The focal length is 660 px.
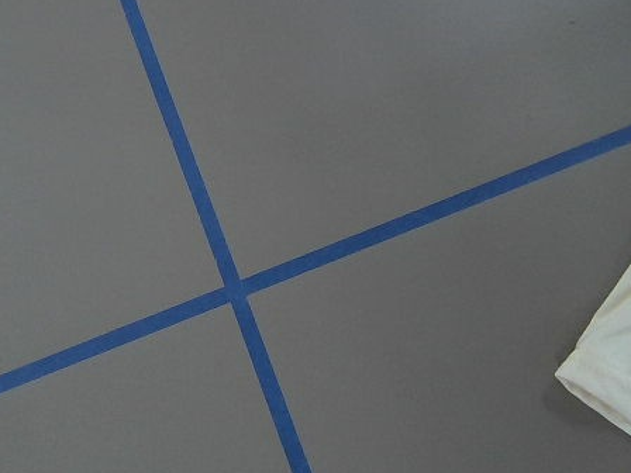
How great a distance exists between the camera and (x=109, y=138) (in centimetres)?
40.9

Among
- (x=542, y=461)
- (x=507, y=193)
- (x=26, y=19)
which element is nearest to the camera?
(x=542, y=461)

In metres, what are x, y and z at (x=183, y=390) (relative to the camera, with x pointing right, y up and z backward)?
(-0.076, -0.089, -0.379)

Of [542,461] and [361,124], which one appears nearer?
[542,461]

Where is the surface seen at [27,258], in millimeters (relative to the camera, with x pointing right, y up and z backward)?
(-177, -14, -396)

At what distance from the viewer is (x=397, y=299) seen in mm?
387

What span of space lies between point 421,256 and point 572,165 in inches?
4.20

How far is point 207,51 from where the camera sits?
41.9 centimetres

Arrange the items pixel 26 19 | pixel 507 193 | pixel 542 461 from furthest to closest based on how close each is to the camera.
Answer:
1. pixel 26 19
2. pixel 507 193
3. pixel 542 461

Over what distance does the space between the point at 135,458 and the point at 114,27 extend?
0.271m

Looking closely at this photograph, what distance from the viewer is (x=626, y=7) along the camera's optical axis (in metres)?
0.417

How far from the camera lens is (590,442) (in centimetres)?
37.0

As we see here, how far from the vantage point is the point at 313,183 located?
1.314 feet

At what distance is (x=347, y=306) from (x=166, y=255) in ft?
0.369

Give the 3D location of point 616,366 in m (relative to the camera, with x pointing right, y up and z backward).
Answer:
(0.163, -0.070, -0.368)

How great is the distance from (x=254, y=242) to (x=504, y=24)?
0.211 m

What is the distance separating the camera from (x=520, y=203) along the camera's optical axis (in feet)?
1.298

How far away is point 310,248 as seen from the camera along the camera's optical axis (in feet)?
1.290

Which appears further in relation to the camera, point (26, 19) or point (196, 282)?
point (26, 19)

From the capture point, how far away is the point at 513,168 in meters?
0.400

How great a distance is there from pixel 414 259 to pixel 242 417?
5.29 inches

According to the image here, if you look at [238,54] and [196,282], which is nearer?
[196,282]

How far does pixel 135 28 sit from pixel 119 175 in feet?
0.333
